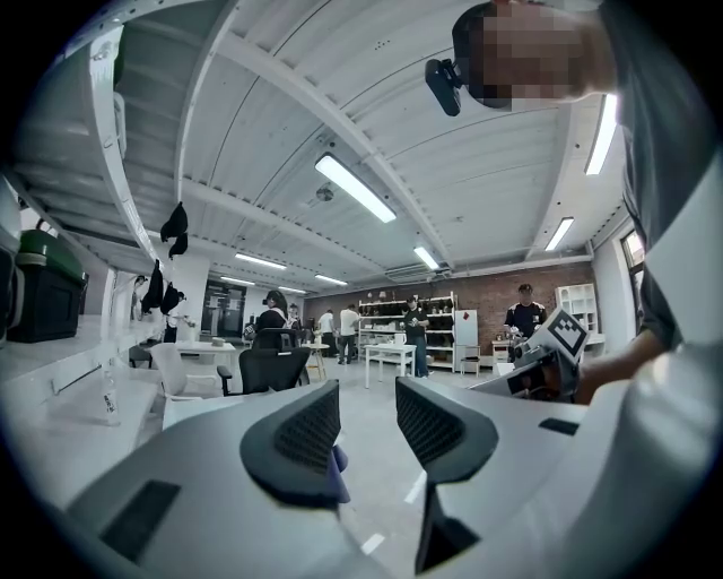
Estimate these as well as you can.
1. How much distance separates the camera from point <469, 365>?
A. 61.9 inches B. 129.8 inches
B. 129.8 inches
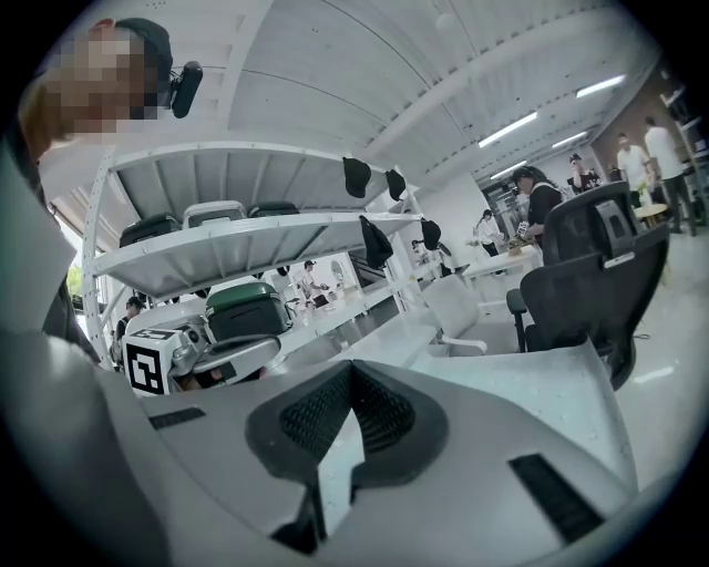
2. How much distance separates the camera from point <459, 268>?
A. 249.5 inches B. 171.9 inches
B. 171.9 inches
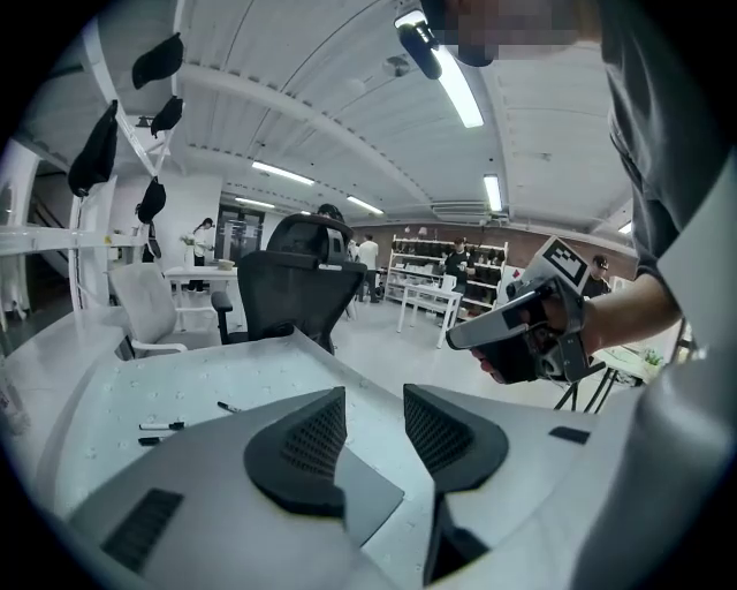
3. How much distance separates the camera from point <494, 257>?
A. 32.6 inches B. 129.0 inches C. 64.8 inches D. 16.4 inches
B. 129.0 inches
